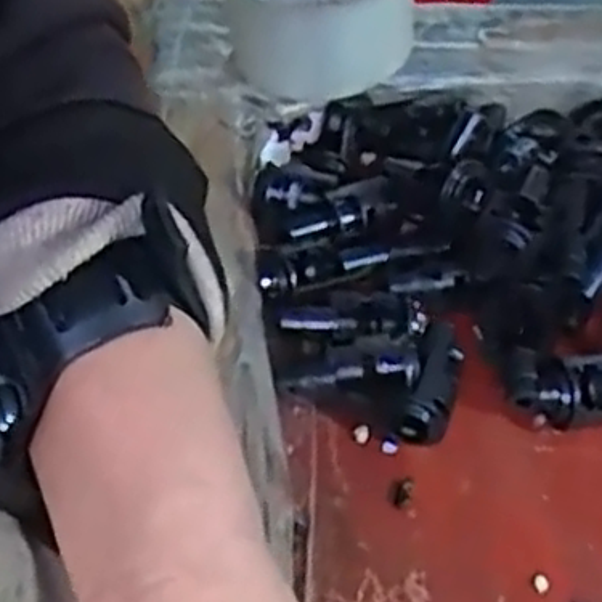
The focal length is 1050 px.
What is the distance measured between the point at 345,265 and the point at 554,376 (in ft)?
0.31

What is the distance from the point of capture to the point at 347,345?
39.0cm

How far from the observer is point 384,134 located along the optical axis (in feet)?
1.64

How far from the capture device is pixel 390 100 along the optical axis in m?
0.51

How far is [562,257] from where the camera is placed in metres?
0.42

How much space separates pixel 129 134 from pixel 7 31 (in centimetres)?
4.2

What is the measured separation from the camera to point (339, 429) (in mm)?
402

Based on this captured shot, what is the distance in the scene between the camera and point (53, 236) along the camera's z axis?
0.25 metres

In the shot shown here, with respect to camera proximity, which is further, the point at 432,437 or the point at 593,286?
the point at 593,286

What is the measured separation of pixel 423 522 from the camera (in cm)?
37.8

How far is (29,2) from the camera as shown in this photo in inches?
11.18

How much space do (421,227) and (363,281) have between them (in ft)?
0.14

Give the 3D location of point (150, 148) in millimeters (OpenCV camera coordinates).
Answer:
(-41, -41, 284)

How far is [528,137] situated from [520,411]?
0.13m

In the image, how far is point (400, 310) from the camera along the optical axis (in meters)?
0.42

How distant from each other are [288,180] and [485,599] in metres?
0.20

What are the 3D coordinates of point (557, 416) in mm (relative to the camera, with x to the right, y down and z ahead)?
(98, 44, 408)

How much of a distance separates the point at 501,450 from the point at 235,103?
216mm

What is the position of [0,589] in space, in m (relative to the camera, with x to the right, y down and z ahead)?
(-0.098, 0.094, 0.335)
